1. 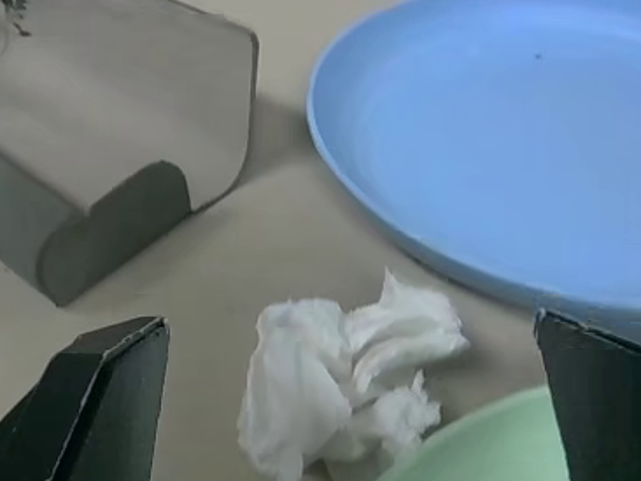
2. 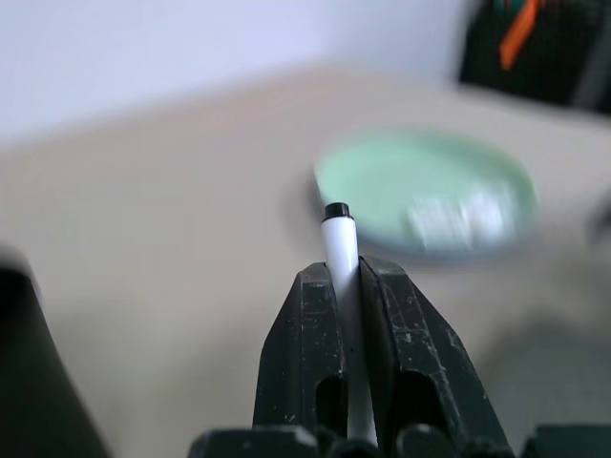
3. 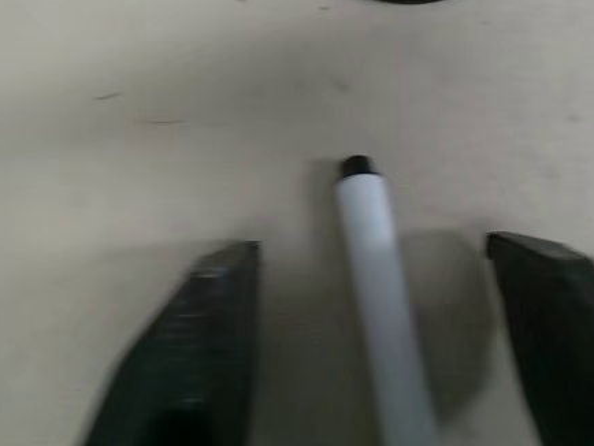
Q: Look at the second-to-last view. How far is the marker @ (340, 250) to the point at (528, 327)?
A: 20.4 centimetres.
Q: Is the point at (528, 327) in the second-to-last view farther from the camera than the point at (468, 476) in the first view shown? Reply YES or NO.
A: YES.
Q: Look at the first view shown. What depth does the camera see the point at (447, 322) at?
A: 16.3 centimetres.
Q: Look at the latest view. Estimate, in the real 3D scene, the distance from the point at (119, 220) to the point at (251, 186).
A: 2.8 centimetres.
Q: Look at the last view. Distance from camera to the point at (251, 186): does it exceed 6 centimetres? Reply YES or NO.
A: YES.
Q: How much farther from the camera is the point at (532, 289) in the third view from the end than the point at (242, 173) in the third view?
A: 6.0 centimetres.
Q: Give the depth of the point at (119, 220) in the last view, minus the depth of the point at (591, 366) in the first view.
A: 2.3 centimetres.
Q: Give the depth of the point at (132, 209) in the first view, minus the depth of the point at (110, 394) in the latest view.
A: 13.4 centimetres.
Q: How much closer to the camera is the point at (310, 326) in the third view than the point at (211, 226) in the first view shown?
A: 10.9 centimetres.
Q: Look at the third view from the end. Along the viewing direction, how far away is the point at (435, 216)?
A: 21.5 centimetres.
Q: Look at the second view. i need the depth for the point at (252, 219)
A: 33.9 centimetres.
